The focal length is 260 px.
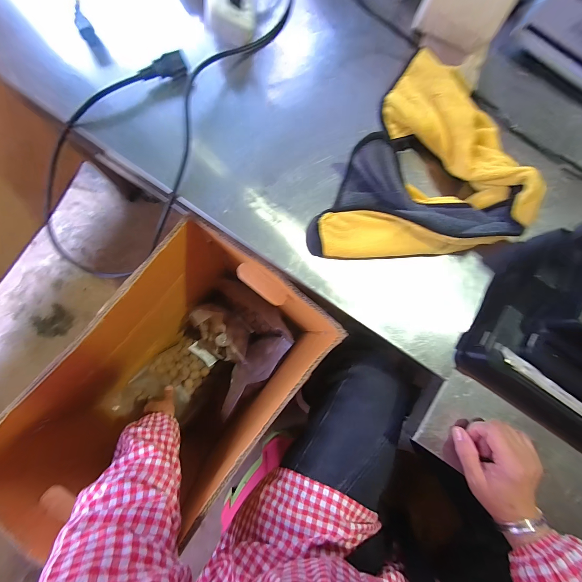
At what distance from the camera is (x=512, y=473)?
0.914 feet

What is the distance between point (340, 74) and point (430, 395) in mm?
475

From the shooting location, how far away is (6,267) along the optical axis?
0.712 meters

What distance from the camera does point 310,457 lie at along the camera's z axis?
37.5 centimetres

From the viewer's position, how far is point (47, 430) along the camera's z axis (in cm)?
44.2

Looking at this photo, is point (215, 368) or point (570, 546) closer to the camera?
point (570, 546)

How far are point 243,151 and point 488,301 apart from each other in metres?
0.380

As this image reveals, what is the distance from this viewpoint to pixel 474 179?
332 millimetres

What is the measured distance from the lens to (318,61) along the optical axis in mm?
396

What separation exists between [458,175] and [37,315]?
1125 millimetres

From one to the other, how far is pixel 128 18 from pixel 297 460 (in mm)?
702

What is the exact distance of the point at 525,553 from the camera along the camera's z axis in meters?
0.271

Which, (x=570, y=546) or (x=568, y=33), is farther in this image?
(x=568, y=33)

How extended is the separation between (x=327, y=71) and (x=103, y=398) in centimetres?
73.2

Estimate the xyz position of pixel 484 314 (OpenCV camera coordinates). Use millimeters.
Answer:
(249, 30, 337)

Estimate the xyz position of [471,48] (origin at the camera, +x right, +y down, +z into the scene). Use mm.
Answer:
(254, -341, 370)

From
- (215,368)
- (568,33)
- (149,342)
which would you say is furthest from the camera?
(215,368)

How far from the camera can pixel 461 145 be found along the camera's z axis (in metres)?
0.336

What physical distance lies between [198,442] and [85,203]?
0.828m

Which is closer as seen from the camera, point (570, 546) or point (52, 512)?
point (570, 546)

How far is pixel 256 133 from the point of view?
0.363 meters

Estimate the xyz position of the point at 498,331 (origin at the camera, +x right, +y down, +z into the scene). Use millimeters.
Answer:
(250, 49, 316)

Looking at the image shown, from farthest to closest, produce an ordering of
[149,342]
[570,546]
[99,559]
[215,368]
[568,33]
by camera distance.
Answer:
[215,368] > [149,342] > [568,33] > [570,546] > [99,559]
